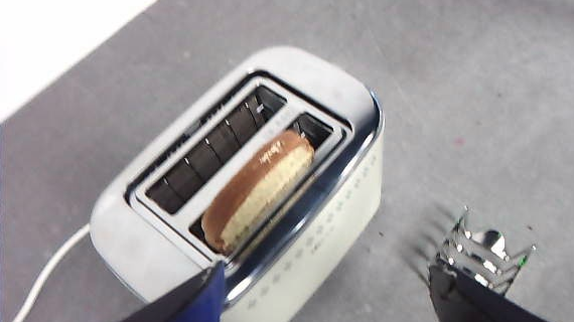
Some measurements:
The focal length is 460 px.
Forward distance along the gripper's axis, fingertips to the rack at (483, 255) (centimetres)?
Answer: 32.9 centimetres
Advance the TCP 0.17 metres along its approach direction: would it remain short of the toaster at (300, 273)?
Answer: yes
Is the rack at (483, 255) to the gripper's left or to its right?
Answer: right
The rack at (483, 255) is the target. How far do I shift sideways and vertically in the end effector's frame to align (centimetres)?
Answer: right by 17.0 centimetres, down by 17.8 centimetres
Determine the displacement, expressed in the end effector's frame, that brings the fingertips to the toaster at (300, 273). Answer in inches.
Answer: left by 1.0 inches, down by 5.7 inches, forward by 9.3 inches
